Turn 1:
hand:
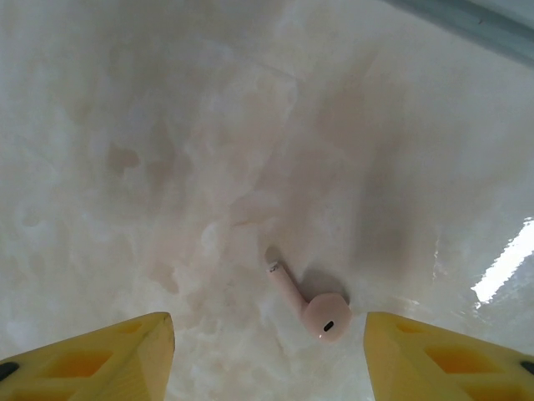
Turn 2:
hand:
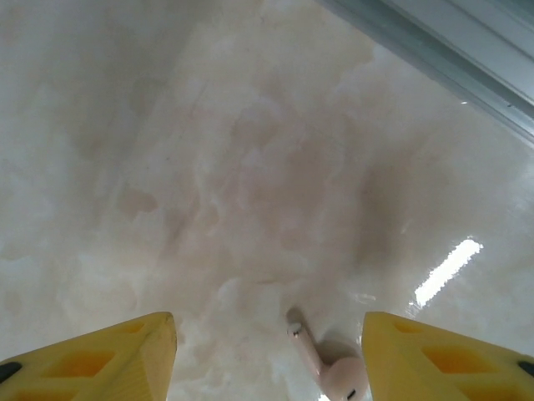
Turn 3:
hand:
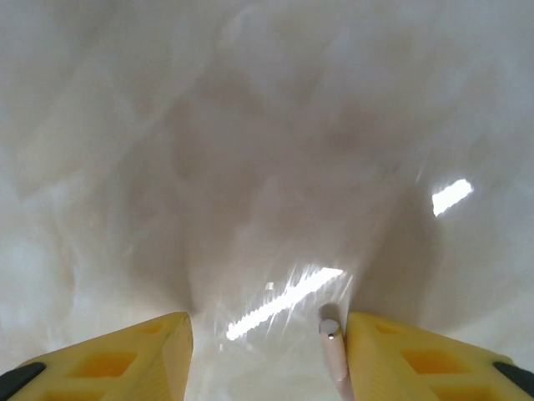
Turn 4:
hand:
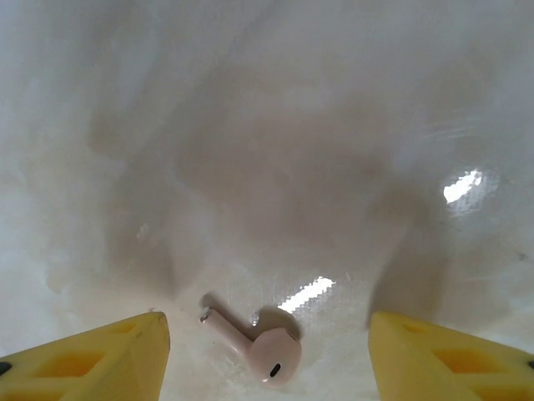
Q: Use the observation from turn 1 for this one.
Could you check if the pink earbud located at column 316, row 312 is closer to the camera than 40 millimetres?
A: No.
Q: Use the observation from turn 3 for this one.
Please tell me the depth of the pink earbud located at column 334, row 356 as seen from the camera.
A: 96 millimetres.
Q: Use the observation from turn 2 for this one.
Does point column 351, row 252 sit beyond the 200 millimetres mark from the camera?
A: No.
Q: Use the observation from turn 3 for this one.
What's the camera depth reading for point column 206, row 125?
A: 74 millimetres.
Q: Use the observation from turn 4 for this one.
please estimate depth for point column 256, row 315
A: 101 millimetres.
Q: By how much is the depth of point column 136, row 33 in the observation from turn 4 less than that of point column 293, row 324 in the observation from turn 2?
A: 37 millimetres.
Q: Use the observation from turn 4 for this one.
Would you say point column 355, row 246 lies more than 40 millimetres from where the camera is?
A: Yes.
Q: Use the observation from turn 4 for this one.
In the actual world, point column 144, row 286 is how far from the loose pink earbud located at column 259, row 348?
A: 41 millimetres.
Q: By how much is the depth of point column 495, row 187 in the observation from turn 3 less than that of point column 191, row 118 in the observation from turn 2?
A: 29 millimetres.
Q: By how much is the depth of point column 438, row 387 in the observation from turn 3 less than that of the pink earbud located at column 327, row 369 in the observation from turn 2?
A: 53 millimetres.
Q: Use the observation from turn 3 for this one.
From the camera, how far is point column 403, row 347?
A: 70 millimetres.
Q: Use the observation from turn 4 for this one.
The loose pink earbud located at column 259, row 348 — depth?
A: 103 millimetres.
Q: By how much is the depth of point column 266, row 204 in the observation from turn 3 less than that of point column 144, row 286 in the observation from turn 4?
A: 23 millimetres.
